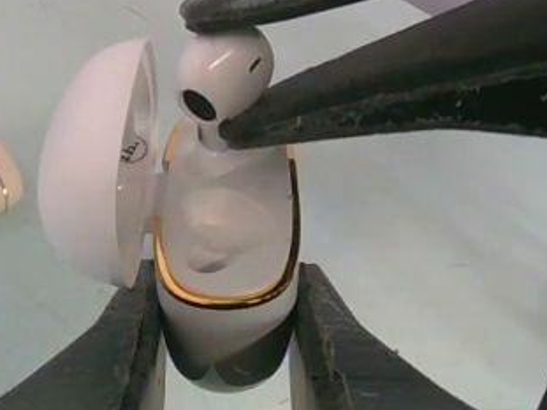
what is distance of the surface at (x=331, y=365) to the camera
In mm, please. The surface at (x=331, y=365) sits about 93 mm away.
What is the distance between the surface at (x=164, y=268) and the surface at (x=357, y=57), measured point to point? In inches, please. Best guess: 1.7 in.
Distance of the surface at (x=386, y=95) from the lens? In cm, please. Somewhere near 10.7 cm.
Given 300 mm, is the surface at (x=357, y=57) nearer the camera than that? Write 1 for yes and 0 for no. 1
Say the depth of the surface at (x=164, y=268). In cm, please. The depth is 11.1 cm.
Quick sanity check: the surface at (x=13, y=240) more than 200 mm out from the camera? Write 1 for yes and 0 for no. 1
